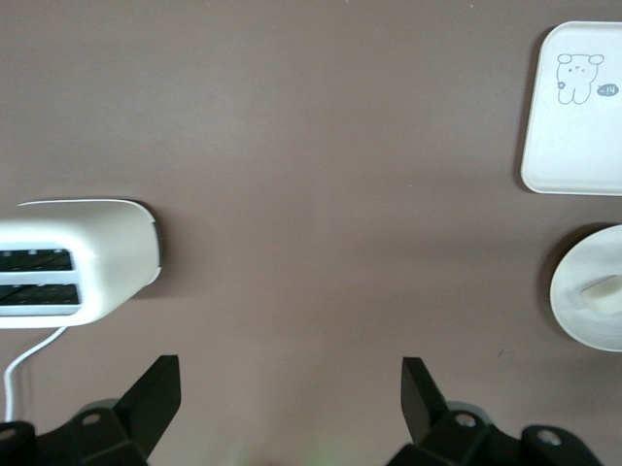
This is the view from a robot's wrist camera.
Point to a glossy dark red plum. This photo doesn't show any glossy dark red plum.
